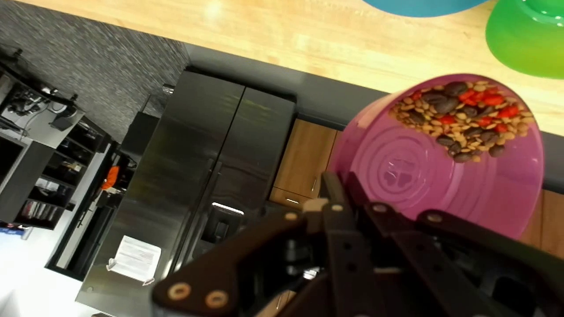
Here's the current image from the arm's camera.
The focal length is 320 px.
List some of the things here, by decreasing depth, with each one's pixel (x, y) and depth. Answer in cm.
orange object: [111, 178], 639.8 cm
black shelf: [61, 200], 539.1 cm
black shelf: [47, 224], 517.7 cm
wooden cabinet: [307, 152], 262.4 cm
wooden cabinet: [290, 199], 252.1 cm
black refrigerator: [206, 171], 223.8 cm
white paper sheet: [137, 259], 205.0 cm
green bowl: [527, 36], 24.9 cm
orange object: [493, 100], 17.7 cm

